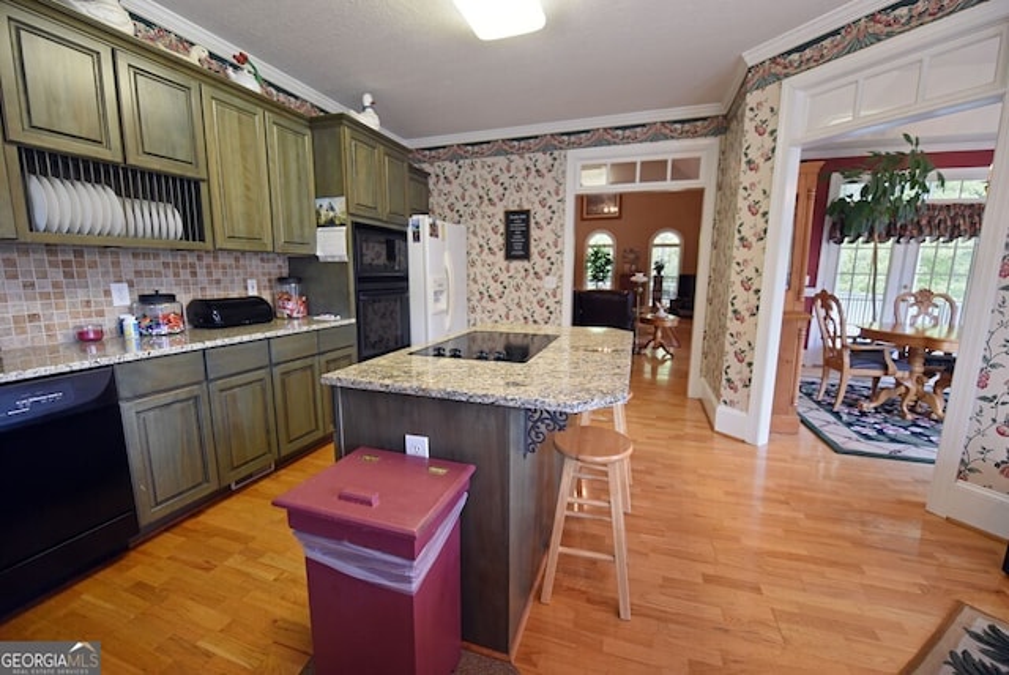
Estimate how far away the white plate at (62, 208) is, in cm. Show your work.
Edges: (57, 178), (67, 233)
Actual span ≈ 24.2 cm
Span in pixels = √((67 - 57)² + (233 - 178)²) = 56 px
Focal length ≈ 410 px
Depth = focal length · actual span / span in pixels = 410 · 24.2 / 56 = 177.2 cm
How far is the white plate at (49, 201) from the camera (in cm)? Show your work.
Edges: (46, 177), (54, 233)
Actual span ≈ 23.6 cm
Span in pixels = √((54 - 46)² + (233 - 177)²) = 57 px
Depth = focal length · actual span / span in pixels = 410 · 23.6 / 57 = 169.8 cm
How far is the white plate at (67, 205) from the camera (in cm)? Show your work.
Edges: (63, 180), (72, 232)
Actual span ≈ 23.4 cm
Span in pixels = √((72 - 63)² + (232 - 180)²) = 53 px
Depth = focal length · actual span / span in pixels = 410 · 23.4 / 53 = 181.0 cm
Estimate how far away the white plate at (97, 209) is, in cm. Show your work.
Edges: (95, 184), (101, 236)
Actual span ≈ 23.9 cm
Span in pixels = √((101 - 95)² + (236 - 184)²) = 52 px
Depth = focal length · actual span / span in pixels = 410 · 23.9 / 52 = 188.4 cm
